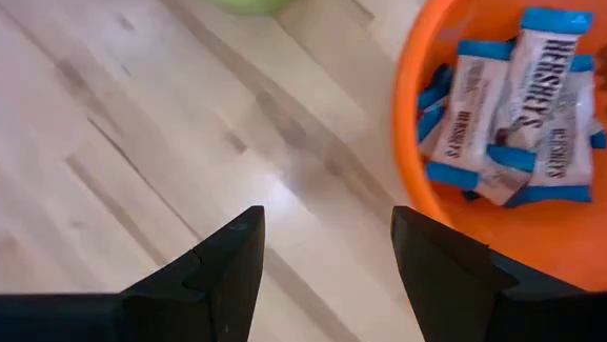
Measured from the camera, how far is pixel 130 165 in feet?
0.983

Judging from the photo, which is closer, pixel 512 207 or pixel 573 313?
pixel 573 313

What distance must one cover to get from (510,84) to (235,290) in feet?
0.697

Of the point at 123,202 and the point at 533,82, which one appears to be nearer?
the point at 533,82

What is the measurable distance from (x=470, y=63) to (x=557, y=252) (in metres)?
0.125

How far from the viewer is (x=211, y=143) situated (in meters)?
0.290

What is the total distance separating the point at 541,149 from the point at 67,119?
1.227 feet

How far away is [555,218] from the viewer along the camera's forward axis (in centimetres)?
21.5

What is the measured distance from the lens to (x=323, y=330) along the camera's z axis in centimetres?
28.7

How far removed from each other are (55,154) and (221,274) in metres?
0.323

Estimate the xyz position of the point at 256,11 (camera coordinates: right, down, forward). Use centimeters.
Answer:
(-3.8, -12.7, 26.9)

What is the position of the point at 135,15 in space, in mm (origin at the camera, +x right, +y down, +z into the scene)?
(-145, -134, 292)

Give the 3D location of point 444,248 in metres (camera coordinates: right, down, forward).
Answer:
(0.032, 0.018, 0.078)

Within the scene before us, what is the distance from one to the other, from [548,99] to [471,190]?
0.247ft

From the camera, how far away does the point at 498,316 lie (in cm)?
6.1

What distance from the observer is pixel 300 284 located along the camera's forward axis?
0.942 feet

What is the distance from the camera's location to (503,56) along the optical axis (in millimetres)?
211

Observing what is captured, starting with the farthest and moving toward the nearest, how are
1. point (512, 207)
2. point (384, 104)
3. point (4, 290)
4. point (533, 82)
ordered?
point (4, 290), point (384, 104), point (512, 207), point (533, 82)

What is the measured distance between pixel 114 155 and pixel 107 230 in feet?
0.223

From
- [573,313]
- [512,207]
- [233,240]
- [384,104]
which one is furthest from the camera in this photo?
[384,104]

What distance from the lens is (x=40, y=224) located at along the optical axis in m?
0.313

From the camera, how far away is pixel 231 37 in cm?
28.3

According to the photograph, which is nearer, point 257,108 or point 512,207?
point 512,207
